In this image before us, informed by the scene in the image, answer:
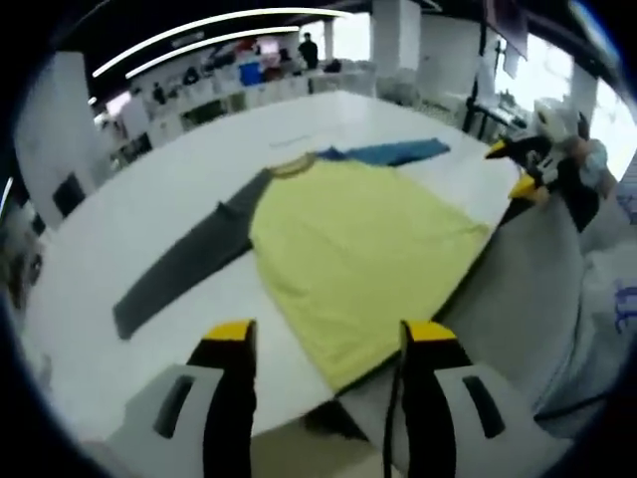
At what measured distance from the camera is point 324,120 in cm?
71.4

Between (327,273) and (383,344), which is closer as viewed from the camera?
(383,344)

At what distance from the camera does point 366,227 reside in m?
0.339

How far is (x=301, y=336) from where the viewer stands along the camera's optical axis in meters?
0.225

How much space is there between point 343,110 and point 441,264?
2.651 feet

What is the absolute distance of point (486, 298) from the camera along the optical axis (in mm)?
249

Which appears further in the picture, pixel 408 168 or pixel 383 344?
pixel 408 168

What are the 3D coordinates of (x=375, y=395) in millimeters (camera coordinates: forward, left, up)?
(176, -53, -177)

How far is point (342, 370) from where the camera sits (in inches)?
7.70

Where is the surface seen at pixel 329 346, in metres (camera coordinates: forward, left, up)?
(0.216, -0.004, -0.128)

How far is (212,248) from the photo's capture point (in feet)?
1.047

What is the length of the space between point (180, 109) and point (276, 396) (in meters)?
2.587

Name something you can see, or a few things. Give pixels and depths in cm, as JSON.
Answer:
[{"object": "white bench", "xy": [159, 199], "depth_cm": 43.2}]

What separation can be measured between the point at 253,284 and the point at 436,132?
0.783 metres

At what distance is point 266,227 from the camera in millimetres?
343

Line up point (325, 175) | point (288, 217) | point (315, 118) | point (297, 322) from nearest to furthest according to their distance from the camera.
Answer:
1. point (297, 322)
2. point (288, 217)
3. point (325, 175)
4. point (315, 118)

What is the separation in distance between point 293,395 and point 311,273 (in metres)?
0.162

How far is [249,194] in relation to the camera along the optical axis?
41.2cm
